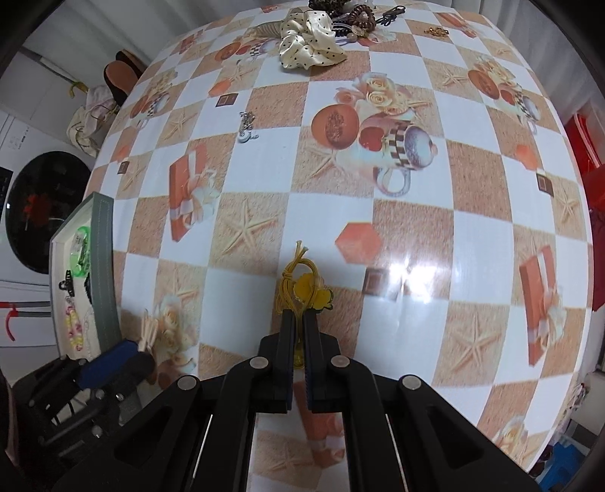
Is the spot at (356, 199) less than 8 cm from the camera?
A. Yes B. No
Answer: B. No
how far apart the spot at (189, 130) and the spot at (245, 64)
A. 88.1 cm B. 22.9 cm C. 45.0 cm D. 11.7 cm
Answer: D. 11.7 cm
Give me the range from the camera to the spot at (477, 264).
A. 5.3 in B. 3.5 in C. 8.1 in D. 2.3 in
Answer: A. 5.3 in
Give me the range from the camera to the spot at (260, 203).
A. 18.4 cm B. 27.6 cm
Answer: A. 18.4 cm
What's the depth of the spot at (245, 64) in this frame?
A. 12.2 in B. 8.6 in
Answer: B. 8.6 in
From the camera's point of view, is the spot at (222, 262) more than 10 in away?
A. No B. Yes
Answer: A. No
